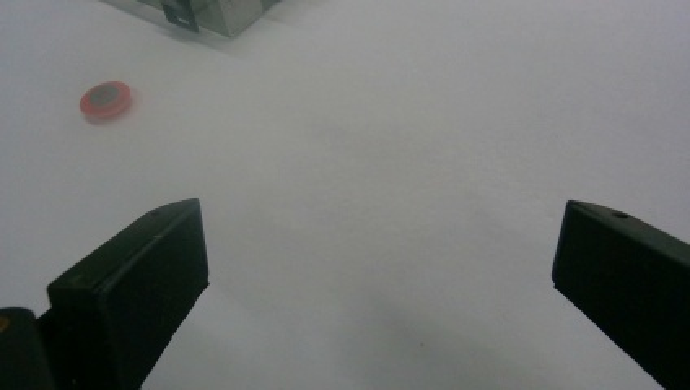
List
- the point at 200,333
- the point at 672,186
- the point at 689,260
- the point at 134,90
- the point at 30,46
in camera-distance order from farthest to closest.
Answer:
the point at 30,46, the point at 134,90, the point at 672,186, the point at 200,333, the point at 689,260

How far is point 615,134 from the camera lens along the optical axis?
194 mm

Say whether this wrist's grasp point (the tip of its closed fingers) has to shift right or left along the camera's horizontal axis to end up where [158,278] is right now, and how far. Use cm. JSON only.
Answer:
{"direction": "left", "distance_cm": 4.6}

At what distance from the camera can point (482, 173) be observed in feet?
0.602

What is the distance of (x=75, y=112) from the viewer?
216 millimetres

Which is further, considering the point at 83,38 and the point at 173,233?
the point at 83,38

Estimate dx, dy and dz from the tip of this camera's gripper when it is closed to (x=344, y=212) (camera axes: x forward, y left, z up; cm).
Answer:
(6.1, 0.9, -0.2)

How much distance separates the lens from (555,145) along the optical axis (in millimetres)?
191

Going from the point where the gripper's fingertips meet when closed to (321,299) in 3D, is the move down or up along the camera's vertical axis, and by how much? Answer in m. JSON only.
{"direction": "down", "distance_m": 0.039}

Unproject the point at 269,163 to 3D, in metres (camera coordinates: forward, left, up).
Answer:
(0.191, 0.041, 0.017)

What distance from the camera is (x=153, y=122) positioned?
0.210 m

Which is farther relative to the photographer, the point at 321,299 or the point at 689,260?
the point at 321,299

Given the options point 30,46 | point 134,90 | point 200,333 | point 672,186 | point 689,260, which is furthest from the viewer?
point 30,46

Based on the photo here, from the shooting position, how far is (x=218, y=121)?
0.684 feet

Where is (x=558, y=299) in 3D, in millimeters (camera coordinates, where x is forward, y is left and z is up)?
(149, -91, -45)

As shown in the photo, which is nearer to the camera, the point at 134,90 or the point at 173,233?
the point at 173,233

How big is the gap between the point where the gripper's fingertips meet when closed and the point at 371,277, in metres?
0.054

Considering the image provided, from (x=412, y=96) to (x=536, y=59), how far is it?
0.293ft

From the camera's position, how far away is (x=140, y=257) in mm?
64

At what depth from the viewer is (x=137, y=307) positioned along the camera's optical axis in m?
0.063

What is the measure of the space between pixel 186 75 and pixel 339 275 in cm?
16.9

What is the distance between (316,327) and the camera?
14.6 centimetres

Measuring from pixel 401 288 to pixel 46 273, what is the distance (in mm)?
163

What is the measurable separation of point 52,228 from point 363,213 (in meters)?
0.154

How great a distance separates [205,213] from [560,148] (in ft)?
0.622

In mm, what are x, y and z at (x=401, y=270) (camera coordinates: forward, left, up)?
(158, -25, -34)

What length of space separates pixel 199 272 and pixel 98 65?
228mm
